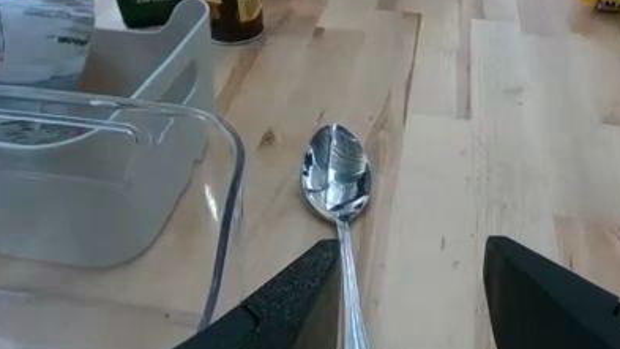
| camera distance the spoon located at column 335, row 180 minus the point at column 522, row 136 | -43 mm. |
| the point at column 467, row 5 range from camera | 457 mm. |
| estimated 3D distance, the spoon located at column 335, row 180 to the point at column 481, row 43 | 214 mm. |
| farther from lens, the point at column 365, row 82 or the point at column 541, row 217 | The point at column 365, row 82. |
